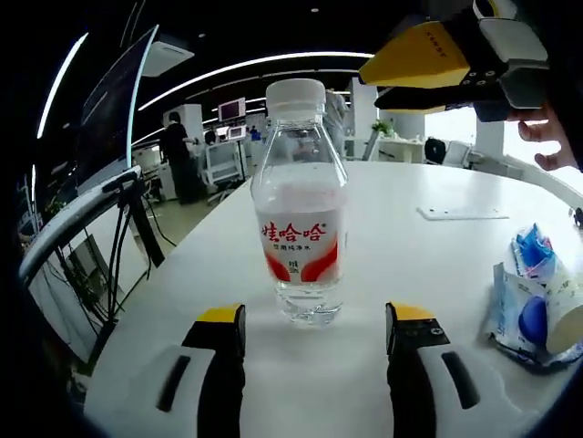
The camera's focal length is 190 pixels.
[request] Ignore everything else; how wide is the bottle? No need to be exact.
[reply] About 2 inches.
[request] Checking: how far is the bottle from my camera right now? No need to be exact.
[reply] I'd estimate 4 inches.
